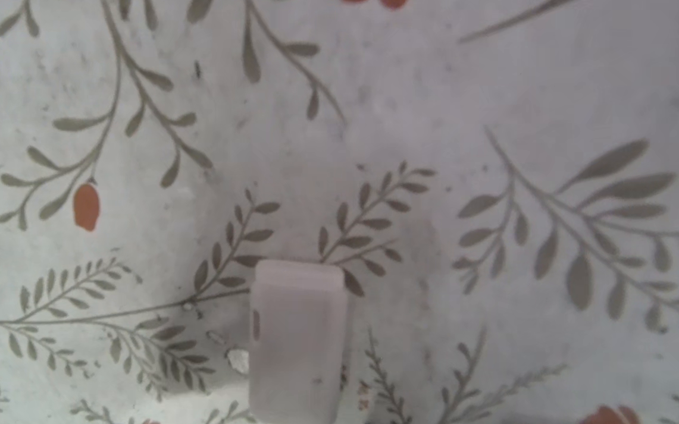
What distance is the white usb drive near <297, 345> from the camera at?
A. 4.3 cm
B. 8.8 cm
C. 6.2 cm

B

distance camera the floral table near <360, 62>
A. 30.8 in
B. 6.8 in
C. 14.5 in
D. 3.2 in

D

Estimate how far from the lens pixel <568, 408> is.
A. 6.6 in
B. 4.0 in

B

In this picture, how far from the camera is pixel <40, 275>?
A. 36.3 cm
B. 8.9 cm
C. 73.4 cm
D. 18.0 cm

B

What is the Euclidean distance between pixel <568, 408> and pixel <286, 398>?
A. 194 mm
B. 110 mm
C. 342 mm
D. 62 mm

D

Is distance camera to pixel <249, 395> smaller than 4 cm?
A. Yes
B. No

B

